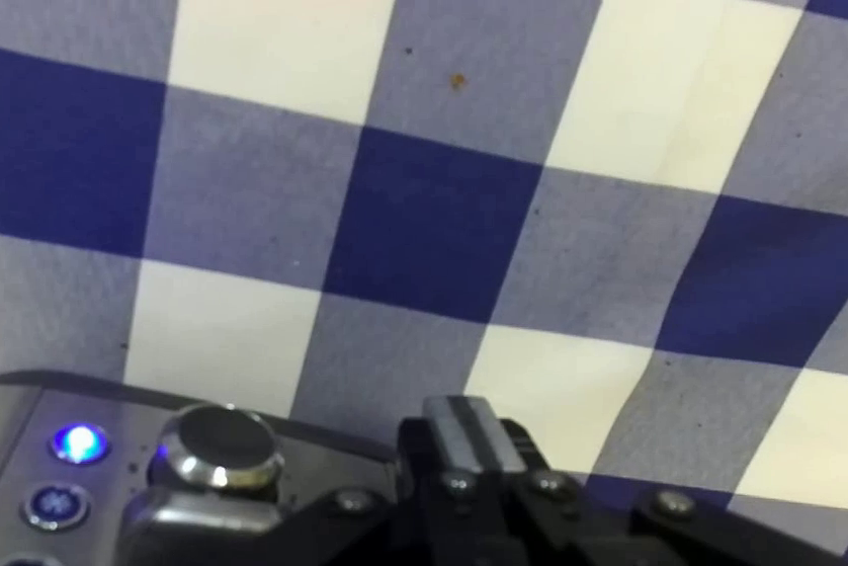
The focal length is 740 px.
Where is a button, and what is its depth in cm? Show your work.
Pixel: (79, 445)
Edge pixels: (52, 443), (107, 443)
Span in pixels = 107 − 52 = 55 px
Physical span ≈ 1.0 cm
Distance = focal length × physical span ÷ span in pixels = 740 × 1.0 ÷ 55 = 13.5 cm
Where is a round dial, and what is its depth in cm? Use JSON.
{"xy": [229, 445], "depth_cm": 13.4}
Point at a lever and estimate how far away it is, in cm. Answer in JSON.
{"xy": [183, 526], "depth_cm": 12.1}
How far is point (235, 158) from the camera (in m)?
0.174
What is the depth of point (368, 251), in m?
0.185
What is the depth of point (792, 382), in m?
0.205
